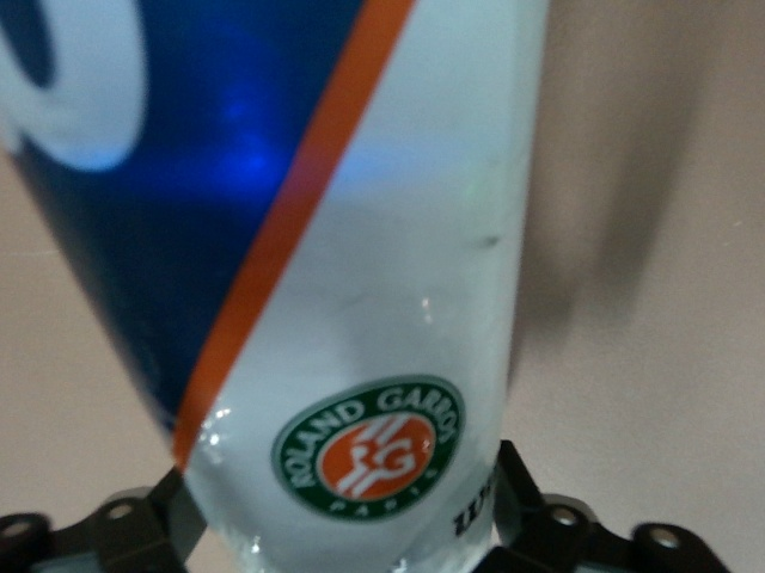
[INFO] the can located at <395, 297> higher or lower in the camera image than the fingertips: Higher
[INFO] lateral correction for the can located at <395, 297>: Right
